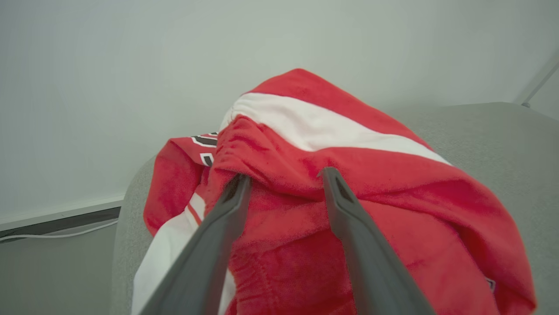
Which of the two, point column 77, row 173 or point column 118, row 263, is further from the camera?
[A] point column 118, row 263 [B] point column 77, row 173
[B]
What's the z-distance of point column 460, row 57 from the camera?
[A] 67.5 in [B] 35.4 in [C] 18.6 in
[C]
At what distance from the camera does point column 111, row 173 appear?
[A] 18.2 in [B] 46.9 in [C] 29.2 in
[A]
Depth estimate for point column 314, row 40, please.
[A] 16.0 in [B] 1.9 in [C] 3.9 in [D] 7.9 in
[A]
Of point column 85, row 41 and point column 350, row 54, which sits deeper in the scene?
[A] point column 350, row 54 [B] point column 85, row 41
[A]
